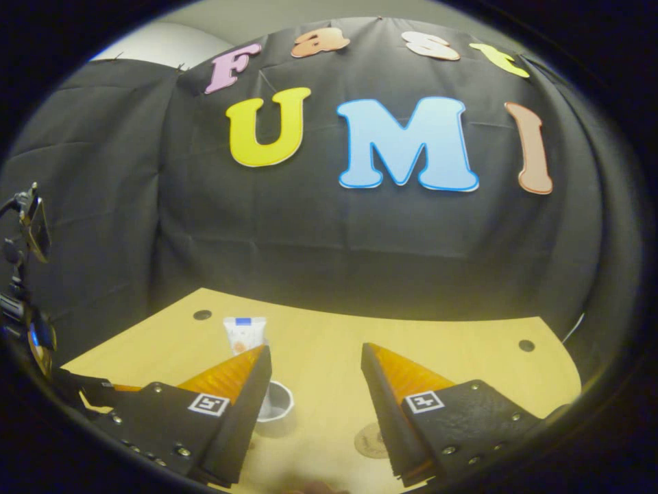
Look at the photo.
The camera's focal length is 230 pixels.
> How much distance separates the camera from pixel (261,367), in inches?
4.5 in
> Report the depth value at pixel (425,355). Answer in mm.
383 mm
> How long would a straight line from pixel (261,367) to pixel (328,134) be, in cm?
63.1 cm
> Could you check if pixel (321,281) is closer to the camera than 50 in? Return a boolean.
true
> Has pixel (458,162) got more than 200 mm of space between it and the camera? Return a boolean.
true
